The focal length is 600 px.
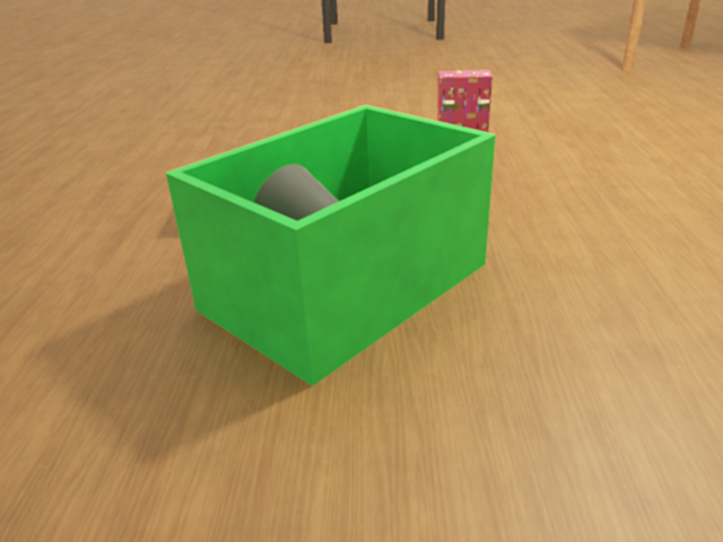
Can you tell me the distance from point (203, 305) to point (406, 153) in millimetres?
314

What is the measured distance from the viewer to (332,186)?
2.591ft

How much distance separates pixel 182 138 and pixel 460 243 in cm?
76.2

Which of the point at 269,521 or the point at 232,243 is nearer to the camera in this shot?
the point at 269,521

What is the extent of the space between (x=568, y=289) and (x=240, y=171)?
1.325ft

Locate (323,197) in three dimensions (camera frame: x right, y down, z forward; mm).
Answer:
(-39, -76, 618)

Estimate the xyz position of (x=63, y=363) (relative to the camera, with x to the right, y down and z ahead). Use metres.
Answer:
(-0.309, 0.095, 0.631)

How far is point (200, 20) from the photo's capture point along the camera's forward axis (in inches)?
101.19

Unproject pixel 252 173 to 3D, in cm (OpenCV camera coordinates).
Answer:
(-12.3, -11.1, 68.5)

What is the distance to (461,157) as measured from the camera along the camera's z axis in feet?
2.111

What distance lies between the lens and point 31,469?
0.511 m

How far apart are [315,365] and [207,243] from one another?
16.8 cm

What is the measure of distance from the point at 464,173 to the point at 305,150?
199 mm

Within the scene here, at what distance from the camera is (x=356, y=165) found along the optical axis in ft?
2.657

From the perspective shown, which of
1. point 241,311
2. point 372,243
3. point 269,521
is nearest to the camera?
point 269,521

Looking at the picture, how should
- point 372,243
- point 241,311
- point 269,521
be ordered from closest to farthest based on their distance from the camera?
point 269,521
point 372,243
point 241,311

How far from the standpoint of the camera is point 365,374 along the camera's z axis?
1.958 feet

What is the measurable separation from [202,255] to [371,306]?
0.185 metres

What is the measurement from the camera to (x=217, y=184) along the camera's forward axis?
2.150 feet

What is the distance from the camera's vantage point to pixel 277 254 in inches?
20.96

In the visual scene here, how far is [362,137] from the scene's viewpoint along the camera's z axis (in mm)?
799
